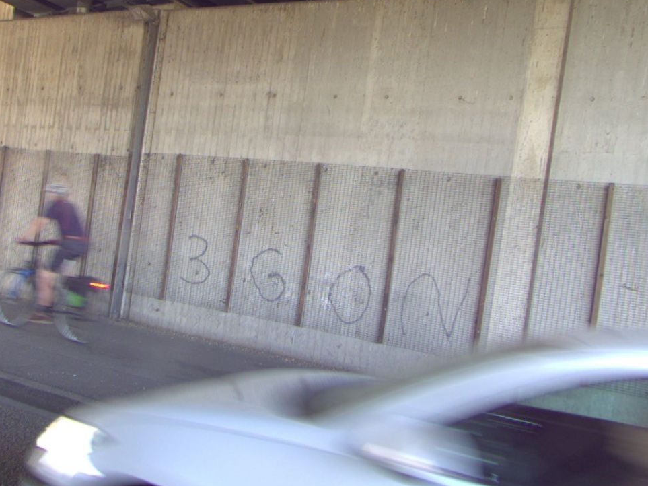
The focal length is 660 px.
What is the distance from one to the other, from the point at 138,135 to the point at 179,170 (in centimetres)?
88

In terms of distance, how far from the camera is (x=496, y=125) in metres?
7.85

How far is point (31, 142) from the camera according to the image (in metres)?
10.4

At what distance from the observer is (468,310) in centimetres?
782

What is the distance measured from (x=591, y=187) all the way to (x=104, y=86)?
6.80 m

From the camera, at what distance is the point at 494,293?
25.4ft

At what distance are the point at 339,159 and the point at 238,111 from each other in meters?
1.63

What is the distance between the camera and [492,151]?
7.85m

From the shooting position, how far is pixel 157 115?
9.50 metres

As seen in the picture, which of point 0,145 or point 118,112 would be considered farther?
point 0,145

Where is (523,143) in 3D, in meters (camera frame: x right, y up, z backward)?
(2.12, 1.05, -7.78)

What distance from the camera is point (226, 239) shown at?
8958 mm

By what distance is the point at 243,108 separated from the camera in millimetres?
9000

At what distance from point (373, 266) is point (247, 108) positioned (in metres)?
2.69

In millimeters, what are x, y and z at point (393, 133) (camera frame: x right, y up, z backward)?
(792, 1255, -8247)

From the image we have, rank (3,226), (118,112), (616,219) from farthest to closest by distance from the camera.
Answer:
1. (3,226)
2. (118,112)
3. (616,219)

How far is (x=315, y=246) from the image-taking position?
848 centimetres

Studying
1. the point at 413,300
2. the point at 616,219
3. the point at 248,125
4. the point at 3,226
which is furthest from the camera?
the point at 3,226

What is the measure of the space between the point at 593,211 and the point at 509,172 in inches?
35.7

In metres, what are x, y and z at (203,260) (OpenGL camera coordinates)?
(-1.67, -0.23, -9.06)

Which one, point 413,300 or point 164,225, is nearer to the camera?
point 413,300

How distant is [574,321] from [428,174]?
7.11 ft
